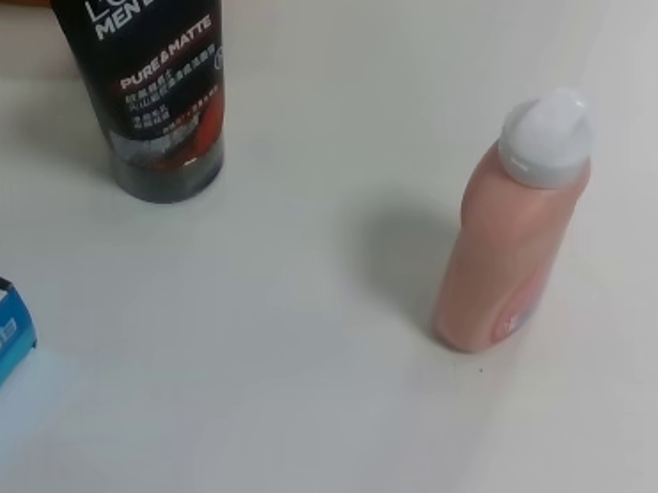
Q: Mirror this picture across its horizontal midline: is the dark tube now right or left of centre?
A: left
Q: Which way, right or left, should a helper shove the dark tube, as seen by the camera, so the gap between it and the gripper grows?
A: left
